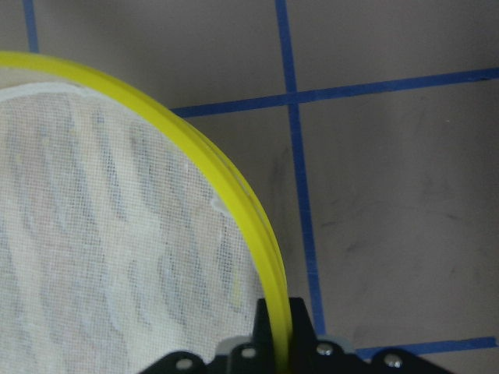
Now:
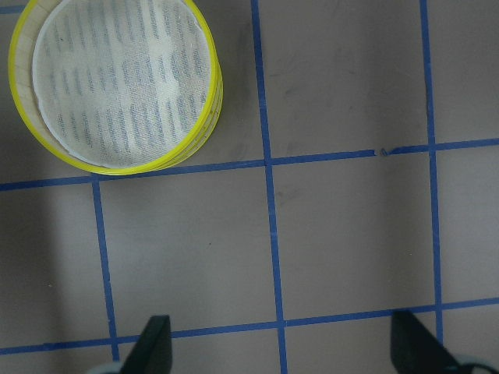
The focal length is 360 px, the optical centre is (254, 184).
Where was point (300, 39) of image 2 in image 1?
[367, 168]
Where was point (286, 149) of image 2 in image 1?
[351, 338]
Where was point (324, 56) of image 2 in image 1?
[406, 193]
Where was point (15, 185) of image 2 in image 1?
out of view
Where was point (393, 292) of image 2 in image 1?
out of view
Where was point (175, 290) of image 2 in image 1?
out of view
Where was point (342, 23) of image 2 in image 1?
[432, 142]
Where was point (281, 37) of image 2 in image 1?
[338, 167]
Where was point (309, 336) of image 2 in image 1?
out of view
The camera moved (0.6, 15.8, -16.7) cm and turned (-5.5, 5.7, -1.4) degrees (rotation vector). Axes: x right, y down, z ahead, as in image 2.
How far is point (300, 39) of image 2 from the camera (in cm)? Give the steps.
In image 1: (367, 168)
Lens distortion: small
Corrected for the turn = (367, 168) rotated by (5.5, -5.7, 1.4) degrees = (330, 136)
Disparity in y = 136 − 39 = 97 px
Pixels from centre = 136 − 184 = -48 px
Depth = (focal length × move down − pixels from centre × move ahead) ÷ disparity = (360 × 15.8 − (-48) × (-16.7)) ÷ 97 = (5688 − 801.6) ÷ 97 = 4886.4 ÷ 97 = 50.4 cm
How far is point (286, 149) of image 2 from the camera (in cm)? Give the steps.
In image 1: (351, 338)
Lens distortion: small
Corrected for the turn = (351, 338) rotated by (5.5, -5.7, 1.4) degrees = (308, 298)
Disparity in y = 298 − 149 = 149 px
Pixels from centre = 298 − 184 = 114 px
Depth = (focal length × move down − pixels from centre × move ahead) ÷ disparity = (360 × 15.8 − 114 × (-16.7)) ÷ 149 = (5688 − (-1903.8)) ÷ 149 = 7591.8 ÷ 149 = 51.0 cm
